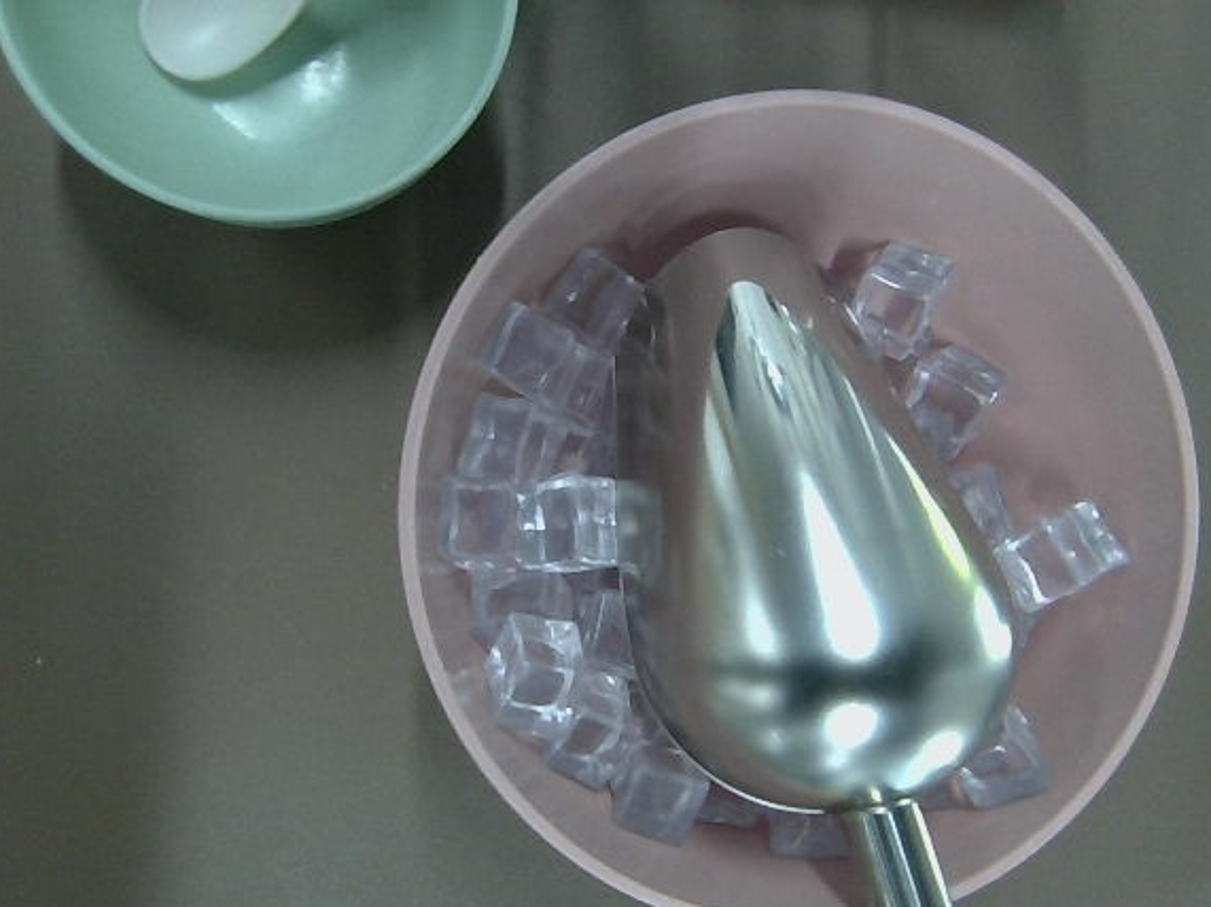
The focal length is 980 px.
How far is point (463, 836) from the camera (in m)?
0.32
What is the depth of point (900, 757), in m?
0.23
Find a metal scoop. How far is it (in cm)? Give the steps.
Position in the image: (821, 634)
Edge pixels: (668, 729), (979, 543)
Apparent size = √((979 − 668)² + (729 − 543)²) = 362 px
Real size ≈ 8.8 cm
Depth = focal length × real size ÷ apparent size = 980 × 8.8 ÷ 362 = 23.8 cm
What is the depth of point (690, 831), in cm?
26.3
